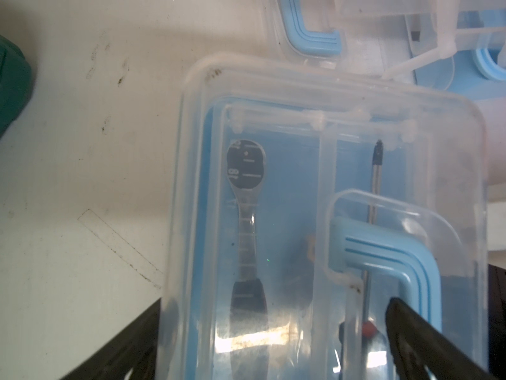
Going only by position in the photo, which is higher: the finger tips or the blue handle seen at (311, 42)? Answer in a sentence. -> In the photo, the blue handle seen at (311, 42) appears higher than the finger tips.
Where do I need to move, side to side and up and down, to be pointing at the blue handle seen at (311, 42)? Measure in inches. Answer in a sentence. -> 1.3 inches right and 4.5 inches up should do it.
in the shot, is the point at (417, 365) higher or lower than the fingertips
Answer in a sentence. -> In the shot, the point at (417, 365) appears lower than the fingertips.
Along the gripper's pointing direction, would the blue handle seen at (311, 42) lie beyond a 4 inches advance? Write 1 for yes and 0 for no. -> 1
